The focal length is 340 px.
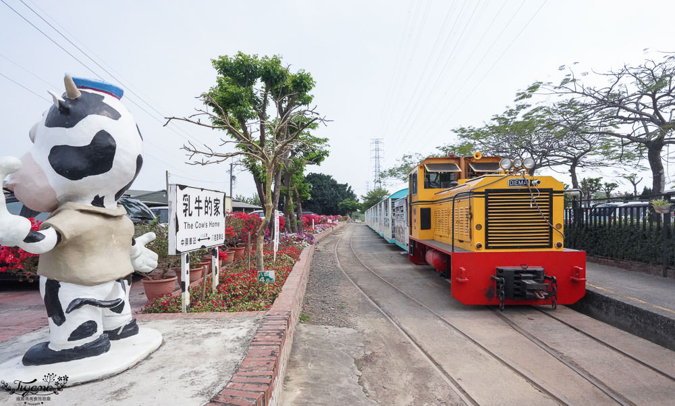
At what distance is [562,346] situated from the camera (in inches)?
164

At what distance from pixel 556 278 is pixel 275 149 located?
4921 millimetres

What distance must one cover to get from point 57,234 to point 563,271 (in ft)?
21.2

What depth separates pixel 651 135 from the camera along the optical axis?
9.67 m

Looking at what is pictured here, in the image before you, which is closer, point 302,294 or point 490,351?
point 490,351

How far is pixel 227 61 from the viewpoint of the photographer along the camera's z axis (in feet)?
35.3

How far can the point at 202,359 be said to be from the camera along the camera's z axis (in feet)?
8.95

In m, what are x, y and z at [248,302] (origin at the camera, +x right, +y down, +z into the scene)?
(-1.20, 1.34, 4.54)

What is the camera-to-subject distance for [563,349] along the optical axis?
160 inches

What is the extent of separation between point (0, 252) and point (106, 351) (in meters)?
3.47

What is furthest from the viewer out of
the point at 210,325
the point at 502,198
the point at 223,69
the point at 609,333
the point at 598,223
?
the point at 223,69

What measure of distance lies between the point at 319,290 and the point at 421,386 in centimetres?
406

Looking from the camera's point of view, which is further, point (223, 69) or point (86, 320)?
point (223, 69)

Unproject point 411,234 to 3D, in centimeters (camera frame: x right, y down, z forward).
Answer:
(210, 88, 963)

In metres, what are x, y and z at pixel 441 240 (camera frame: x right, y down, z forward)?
(2.35, 0.85, 7.61)

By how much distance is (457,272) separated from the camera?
5.44 m

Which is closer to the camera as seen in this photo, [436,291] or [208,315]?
[208,315]

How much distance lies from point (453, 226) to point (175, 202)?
4.18m

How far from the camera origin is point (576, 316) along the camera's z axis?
5301 mm

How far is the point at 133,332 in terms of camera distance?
3016 millimetres

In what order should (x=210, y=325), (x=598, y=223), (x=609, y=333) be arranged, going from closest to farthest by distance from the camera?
(x=210, y=325)
(x=609, y=333)
(x=598, y=223)

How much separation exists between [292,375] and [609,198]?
7768 mm

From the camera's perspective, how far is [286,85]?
11500 mm
